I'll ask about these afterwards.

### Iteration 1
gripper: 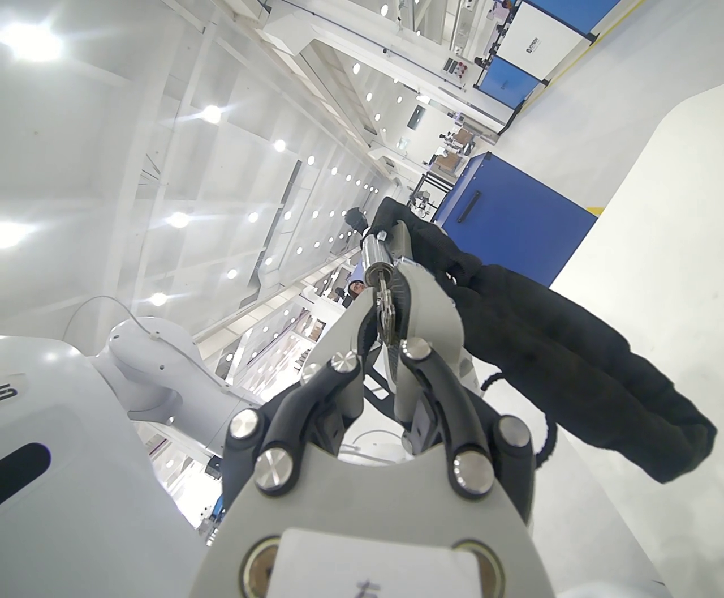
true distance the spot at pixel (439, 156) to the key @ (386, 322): 640.2 cm.

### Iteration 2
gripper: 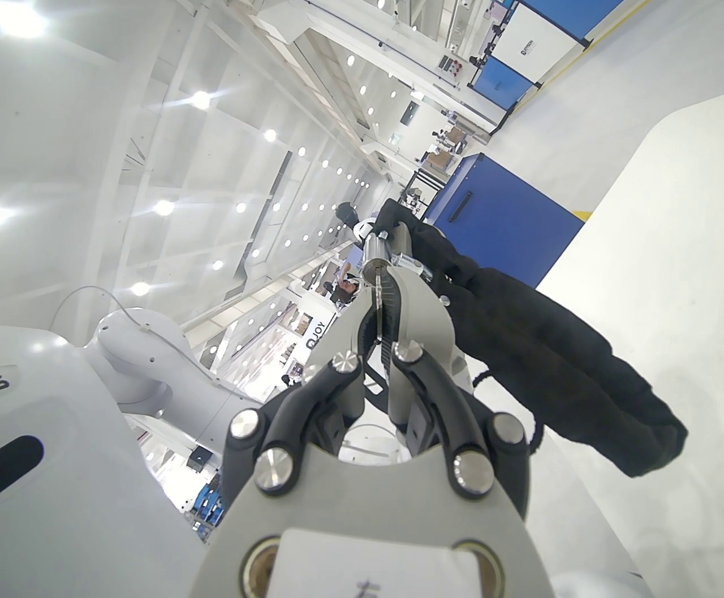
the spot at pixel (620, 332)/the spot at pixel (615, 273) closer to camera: The spot at pixel (620, 332).
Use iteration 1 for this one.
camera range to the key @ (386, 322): 11.2 cm.
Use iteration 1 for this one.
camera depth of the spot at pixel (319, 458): 6.2 cm.
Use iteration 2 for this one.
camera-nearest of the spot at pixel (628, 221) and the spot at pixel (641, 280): The spot at pixel (641, 280).
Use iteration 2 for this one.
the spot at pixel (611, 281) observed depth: 41.8 cm.
